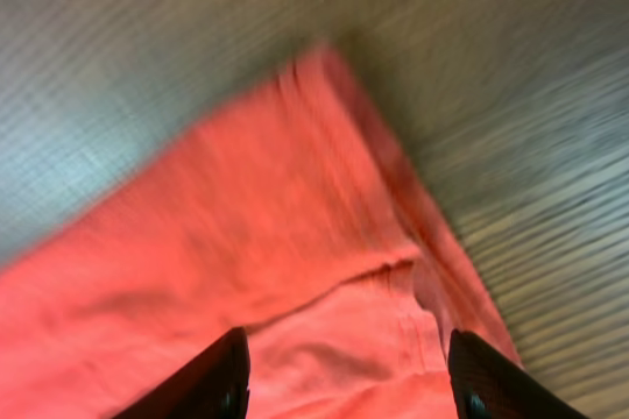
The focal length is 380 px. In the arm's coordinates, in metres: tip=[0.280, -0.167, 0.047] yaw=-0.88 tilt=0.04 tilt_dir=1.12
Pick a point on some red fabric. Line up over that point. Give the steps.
Red fabric: at (274, 232)
Where the gripper would land: (360, 237)
Offset right in the picture ≈ -0.035 m
Offset up in the picture ≈ 0.002 m
Picture right, in the arm's axes = (cos(yaw), sin(yaw)) = (cos(-0.88), sin(-0.88)) = (0.637, -0.771)
Picture up, in the arm's axes = (-sin(yaw), cos(yaw)) = (0.771, 0.637)
Move = offset right · picture right + offset up · picture up = -0.035 · (0.637, -0.771) + 0.002 · (0.771, 0.637) = (-0.021, 0.028) m
Target = tip + move = (0.280, -0.167) + (-0.021, 0.028) = (0.259, -0.139) m
Distance to move = √((-0.021)² + 0.028²) = 0.035 m
Already lined up (within 0.02 m)? 0.035 ≥ 0.02, so no
